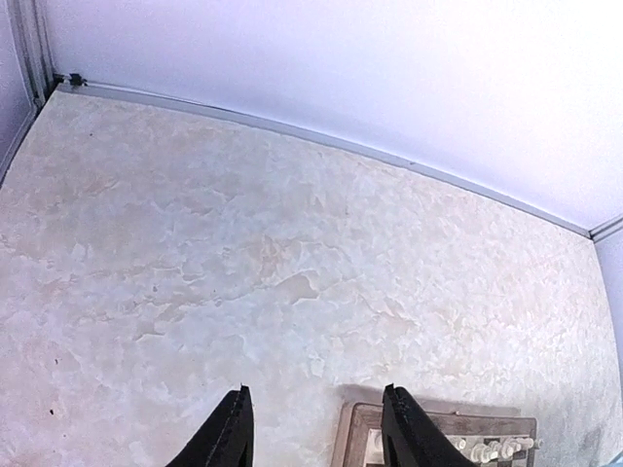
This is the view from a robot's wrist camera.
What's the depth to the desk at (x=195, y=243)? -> Around 12.4 inches
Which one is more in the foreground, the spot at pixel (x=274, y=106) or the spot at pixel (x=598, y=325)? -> The spot at pixel (x=274, y=106)
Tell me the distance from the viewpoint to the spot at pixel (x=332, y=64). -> Around 14.5 inches
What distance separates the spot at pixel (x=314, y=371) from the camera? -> Around 12.0 inches
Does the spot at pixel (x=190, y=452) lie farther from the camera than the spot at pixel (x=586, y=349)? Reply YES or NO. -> NO
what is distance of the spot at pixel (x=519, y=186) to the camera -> Around 22.2 inches
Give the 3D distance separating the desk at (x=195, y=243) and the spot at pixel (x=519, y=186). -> Around 22.3 inches
